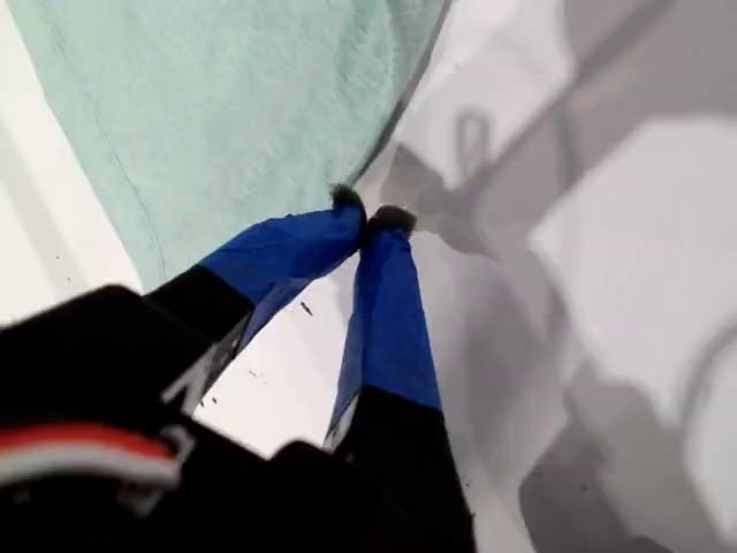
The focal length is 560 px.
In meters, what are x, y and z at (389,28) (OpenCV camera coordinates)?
(0.007, -0.074, 0.170)

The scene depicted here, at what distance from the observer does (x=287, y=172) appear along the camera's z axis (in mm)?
215

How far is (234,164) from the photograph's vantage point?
0.231m

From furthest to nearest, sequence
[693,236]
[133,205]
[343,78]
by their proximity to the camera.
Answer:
[133,205], [343,78], [693,236]

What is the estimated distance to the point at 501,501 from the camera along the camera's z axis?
0.633 ft

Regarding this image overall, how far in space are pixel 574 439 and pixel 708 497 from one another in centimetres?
3.6

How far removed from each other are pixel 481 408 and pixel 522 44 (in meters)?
0.113

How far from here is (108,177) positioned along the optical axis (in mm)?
289

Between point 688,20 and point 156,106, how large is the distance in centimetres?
20.7

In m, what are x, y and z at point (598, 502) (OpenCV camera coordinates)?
(0.071, 0.069, 0.173)

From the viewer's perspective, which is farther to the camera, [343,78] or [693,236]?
[343,78]

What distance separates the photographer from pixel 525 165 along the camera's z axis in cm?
16.3

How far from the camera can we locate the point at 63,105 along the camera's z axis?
298 mm

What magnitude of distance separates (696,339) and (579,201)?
4.7 cm

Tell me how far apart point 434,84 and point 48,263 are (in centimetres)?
28.2

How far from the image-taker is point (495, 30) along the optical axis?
0.159 metres

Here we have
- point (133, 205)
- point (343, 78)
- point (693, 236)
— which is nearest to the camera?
point (693, 236)

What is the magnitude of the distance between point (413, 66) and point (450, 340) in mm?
89

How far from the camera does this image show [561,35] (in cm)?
14.9

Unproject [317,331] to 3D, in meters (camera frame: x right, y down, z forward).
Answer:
(-0.019, 0.022, 0.227)

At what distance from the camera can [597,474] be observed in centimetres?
17.1

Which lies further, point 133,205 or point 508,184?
point 133,205
